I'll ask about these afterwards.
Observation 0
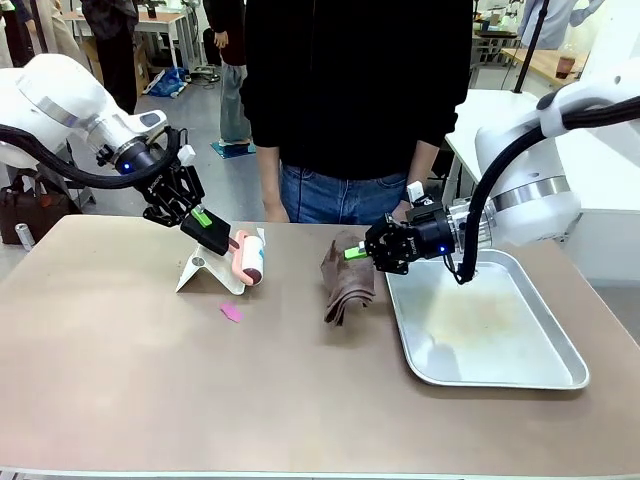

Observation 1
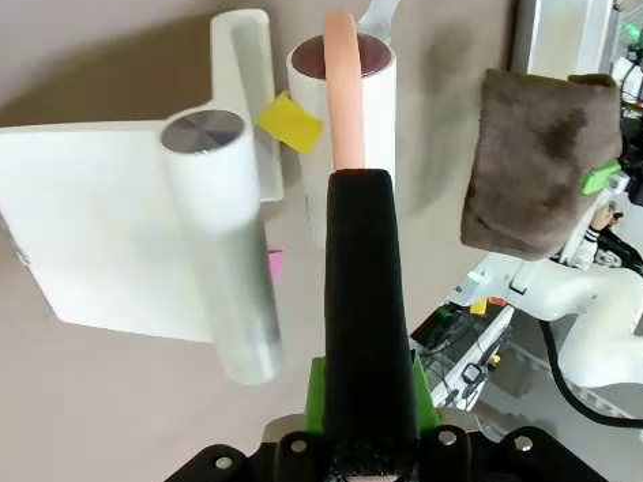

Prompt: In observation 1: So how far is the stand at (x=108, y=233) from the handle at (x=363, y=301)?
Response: Approx. 9.8cm

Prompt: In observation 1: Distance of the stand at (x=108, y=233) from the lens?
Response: Approx. 16.4cm

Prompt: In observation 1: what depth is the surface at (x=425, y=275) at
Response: Approx. 53.6cm

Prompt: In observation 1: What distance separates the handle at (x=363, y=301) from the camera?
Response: Approx. 11.8cm

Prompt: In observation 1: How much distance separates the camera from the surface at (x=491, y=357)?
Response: Approx. 131.4cm

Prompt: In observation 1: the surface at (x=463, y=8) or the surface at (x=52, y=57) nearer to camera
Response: The surface at (x=52, y=57)

